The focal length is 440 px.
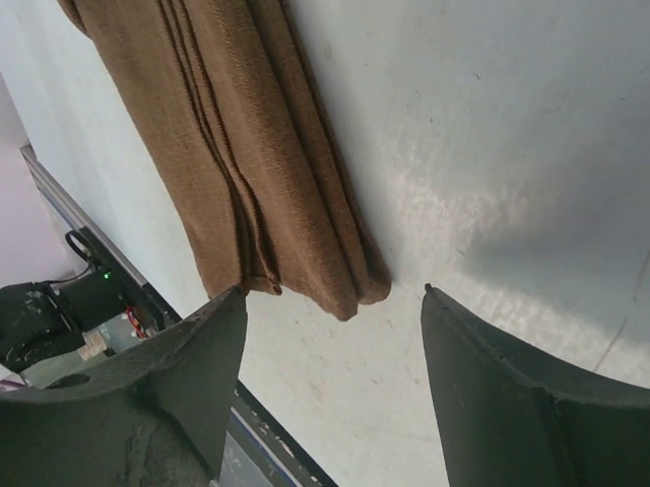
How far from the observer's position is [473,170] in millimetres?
130

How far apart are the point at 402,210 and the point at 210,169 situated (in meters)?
0.12

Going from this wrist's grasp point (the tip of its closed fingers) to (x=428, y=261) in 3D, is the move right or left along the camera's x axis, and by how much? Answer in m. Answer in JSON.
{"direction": "right", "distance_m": 0.035}

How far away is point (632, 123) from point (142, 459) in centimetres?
11.8

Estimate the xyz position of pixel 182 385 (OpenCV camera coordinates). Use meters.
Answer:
(-0.028, 0.028, 0.087)

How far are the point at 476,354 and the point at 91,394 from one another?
0.229 feet

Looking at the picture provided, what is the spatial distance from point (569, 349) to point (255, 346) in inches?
9.49

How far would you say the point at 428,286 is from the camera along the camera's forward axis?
15.3cm

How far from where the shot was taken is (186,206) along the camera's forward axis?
0.27 m

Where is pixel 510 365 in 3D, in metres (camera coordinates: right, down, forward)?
(0.035, 0.023, 0.081)

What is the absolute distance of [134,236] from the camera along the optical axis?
17.39 inches

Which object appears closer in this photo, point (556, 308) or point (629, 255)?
point (629, 255)

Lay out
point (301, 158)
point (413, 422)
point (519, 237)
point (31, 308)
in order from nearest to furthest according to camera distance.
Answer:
point (519, 237) < point (301, 158) < point (413, 422) < point (31, 308)

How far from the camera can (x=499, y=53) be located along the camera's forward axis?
0.360 ft

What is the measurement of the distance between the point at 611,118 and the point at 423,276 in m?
0.09

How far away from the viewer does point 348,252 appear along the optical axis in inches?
6.85

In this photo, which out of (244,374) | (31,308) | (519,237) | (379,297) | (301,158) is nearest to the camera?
(519,237)

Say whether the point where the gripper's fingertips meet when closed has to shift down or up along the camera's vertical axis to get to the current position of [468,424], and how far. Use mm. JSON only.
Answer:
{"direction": "down", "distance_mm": 23}

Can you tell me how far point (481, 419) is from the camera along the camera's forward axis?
8.6 cm

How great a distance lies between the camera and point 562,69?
10.1 centimetres

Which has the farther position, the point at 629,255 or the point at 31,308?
the point at 31,308

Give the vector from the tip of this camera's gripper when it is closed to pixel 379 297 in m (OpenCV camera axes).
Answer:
(0.020, 0.006, 0.036)

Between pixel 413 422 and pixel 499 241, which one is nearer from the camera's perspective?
pixel 499 241

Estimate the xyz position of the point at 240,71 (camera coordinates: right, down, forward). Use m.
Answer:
(-0.029, -0.059, 0.151)

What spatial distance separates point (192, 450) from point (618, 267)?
0.371 ft

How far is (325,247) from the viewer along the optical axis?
0.17 metres

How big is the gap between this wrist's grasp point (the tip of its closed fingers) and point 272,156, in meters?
0.05
